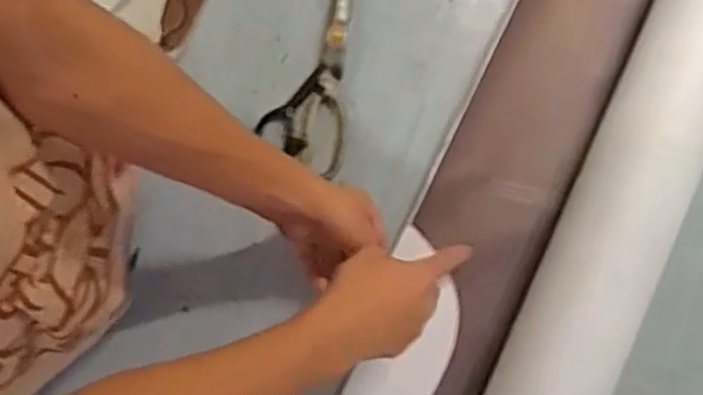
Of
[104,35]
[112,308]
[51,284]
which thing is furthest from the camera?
[112,308]

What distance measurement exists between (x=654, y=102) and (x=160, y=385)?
45.2cm

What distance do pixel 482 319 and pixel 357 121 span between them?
0.212 m

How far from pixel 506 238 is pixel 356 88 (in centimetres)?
19.4

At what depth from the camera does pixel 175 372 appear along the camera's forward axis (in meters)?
0.435

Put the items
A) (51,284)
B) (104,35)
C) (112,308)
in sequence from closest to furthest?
(104,35)
(51,284)
(112,308)

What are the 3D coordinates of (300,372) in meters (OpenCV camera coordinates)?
(-0.030, 0.106, 0.480)

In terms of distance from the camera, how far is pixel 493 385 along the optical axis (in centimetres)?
67.7

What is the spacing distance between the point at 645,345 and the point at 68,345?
48.0 centimetres

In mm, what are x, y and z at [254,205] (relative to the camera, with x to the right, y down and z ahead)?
(-70, 5, 562)

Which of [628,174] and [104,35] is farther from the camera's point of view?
[628,174]

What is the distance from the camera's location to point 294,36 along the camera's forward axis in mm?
713

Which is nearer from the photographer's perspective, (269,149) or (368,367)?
(269,149)

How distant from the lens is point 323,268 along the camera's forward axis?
2.138 feet

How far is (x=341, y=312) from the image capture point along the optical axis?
52.5 cm

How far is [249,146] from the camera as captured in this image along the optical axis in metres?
0.527

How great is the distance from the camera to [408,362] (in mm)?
683

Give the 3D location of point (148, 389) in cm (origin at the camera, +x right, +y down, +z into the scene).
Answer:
(-10.7, 10.1, 41.9)

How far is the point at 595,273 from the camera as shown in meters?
0.662

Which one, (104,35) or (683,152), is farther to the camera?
(683,152)

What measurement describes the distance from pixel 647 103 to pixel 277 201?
323 mm

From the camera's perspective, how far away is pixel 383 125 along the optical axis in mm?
705

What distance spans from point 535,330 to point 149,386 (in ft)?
1.213
